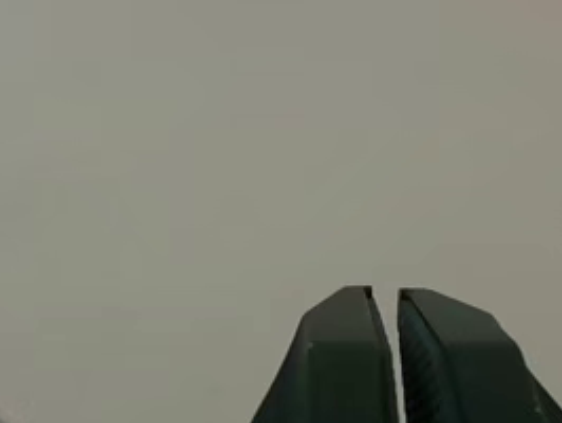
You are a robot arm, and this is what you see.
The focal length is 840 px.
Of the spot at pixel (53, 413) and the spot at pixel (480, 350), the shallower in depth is the spot at pixel (480, 350).
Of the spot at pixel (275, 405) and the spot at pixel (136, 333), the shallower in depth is the spot at pixel (275, 405).
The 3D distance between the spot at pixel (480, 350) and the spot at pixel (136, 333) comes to 158 millimeters.
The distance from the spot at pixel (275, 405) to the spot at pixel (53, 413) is 142 millimeters.
